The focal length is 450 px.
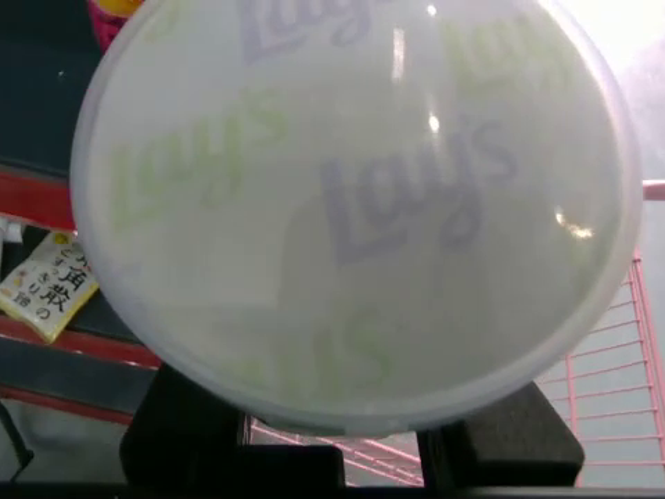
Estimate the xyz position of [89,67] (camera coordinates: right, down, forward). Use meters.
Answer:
(-0.216, -0.162, 0.390)

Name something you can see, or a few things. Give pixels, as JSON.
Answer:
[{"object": "pale translucent lid", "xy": [358, 208]}]

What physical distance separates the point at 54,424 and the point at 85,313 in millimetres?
549

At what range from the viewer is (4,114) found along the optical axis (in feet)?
1.122

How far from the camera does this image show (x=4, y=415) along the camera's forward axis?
101.5 centimetres

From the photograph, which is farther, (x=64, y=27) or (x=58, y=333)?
(x=58, y=333)

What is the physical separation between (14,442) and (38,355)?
0.213 meters

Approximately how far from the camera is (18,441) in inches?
39.68

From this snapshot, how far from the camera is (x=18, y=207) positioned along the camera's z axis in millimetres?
336

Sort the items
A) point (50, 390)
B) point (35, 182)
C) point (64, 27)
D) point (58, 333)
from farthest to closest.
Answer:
point (50, 390), point (58, 333), point (64, 27), point (35, 182)

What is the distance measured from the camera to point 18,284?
0.661 m

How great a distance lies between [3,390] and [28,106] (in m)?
0.894

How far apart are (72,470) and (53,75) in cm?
99.5

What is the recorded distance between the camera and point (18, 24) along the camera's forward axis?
1.303ft

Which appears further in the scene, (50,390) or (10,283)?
(50,390)

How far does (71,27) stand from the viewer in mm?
411

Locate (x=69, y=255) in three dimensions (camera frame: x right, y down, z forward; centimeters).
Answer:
(-41.9, 1.0, 69.9)

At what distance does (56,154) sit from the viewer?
1.093ft
